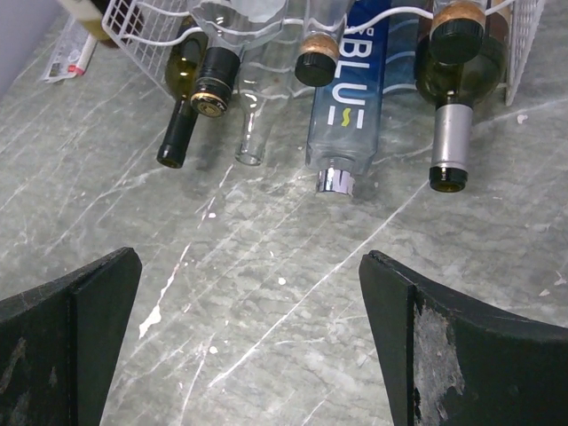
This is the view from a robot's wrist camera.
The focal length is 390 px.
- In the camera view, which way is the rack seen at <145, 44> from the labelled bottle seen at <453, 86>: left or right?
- left
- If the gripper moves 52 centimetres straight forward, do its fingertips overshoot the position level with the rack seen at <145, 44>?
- yes
